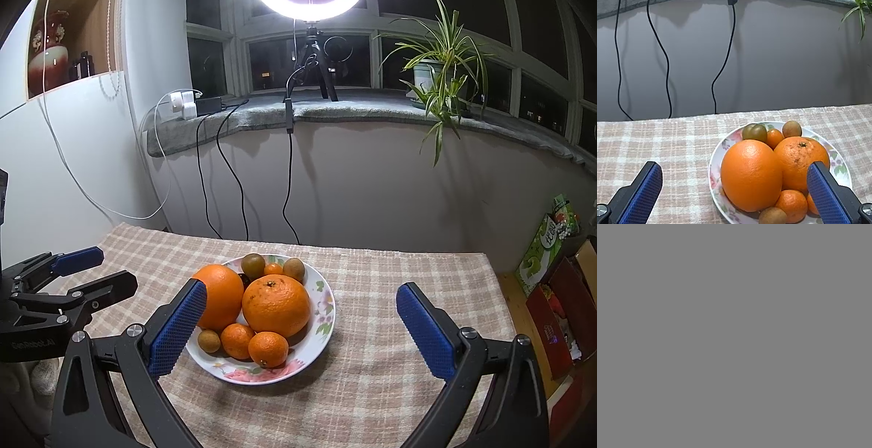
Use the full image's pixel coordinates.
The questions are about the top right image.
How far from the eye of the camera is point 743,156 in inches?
8.52

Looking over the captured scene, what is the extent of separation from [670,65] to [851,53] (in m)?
0.490

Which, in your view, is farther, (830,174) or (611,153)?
(611,153)

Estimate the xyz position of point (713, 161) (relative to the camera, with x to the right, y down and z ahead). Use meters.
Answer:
(-0.025, 0.058, 0.257)

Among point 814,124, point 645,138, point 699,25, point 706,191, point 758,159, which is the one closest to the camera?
point 758,159

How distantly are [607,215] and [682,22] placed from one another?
0.426 meters

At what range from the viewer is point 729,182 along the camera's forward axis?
0.213m

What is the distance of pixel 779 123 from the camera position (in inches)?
12.61

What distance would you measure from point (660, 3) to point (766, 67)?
290 millimetres

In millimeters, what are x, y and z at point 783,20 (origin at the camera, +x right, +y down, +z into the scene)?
(109, -206, 467)

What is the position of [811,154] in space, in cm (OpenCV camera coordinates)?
(8.6, 4.8, 23.9)

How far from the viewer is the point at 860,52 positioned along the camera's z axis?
57.0 centimetres

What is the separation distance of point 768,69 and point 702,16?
0.694 feet

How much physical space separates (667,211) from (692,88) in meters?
0.350

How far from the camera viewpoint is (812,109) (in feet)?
1.353

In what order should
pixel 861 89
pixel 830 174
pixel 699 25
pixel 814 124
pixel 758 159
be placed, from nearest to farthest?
pixel 830 174 < pixel 758 159 < pixel 814 124 < pixel 699 25 < pixel 861 89

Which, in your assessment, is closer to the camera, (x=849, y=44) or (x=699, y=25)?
(x=699, y=25)

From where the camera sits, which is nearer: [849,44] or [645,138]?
[645,138]

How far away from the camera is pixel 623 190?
0.283 ft

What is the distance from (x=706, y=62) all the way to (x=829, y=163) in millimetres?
354

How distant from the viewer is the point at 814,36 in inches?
20.03

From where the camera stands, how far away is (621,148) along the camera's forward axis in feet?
0.952

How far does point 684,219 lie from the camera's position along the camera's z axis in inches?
9.03
